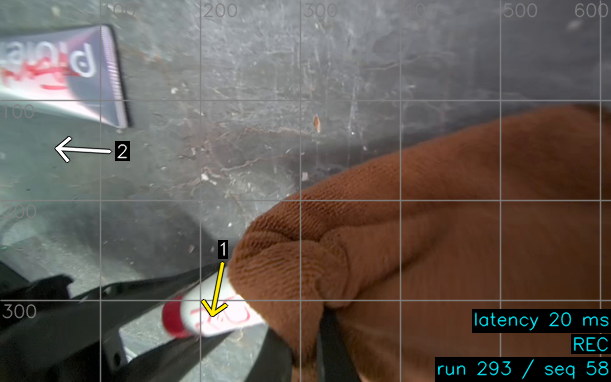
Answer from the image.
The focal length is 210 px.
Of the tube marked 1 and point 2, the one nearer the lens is the tube marked 1.
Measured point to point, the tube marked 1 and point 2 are 188 millimeters apart.
